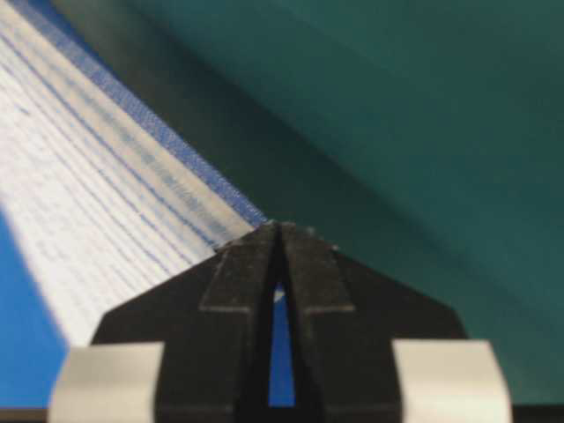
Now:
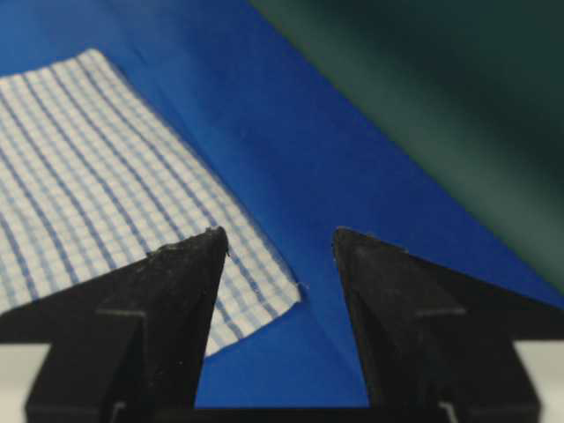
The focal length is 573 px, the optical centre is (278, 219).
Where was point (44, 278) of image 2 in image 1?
out of view
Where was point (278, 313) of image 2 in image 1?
out of view
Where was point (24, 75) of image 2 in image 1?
out of view
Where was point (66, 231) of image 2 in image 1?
out of view
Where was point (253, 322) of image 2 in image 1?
out of view
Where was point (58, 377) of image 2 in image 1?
on the gripper
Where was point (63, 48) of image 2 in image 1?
out of view
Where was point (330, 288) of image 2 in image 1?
out of view
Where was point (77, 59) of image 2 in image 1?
out of view
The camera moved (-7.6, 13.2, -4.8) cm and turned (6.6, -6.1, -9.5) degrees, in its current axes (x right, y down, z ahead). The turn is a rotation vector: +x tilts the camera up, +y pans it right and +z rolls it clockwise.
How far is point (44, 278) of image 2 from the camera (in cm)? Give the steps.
Same point in image 1: out of view, so can't triangulate
Estimated depth ≈ 39.5 cm
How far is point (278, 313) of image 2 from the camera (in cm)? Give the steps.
Same point in image 1: out of view, so can't triangulate
Estimated depth ≈ 39.1 cm
